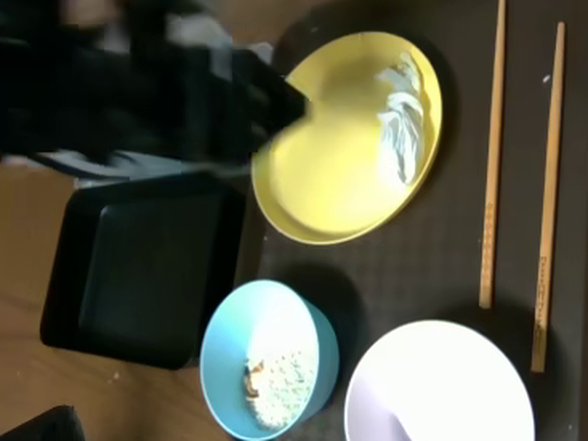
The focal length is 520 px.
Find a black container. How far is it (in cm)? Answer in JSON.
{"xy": [148, 244], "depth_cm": 57.3}
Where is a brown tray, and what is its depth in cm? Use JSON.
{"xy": [393, 278], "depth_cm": 39.3}
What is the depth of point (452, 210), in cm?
37.6
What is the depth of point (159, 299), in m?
0.54
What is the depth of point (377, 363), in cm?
34.1
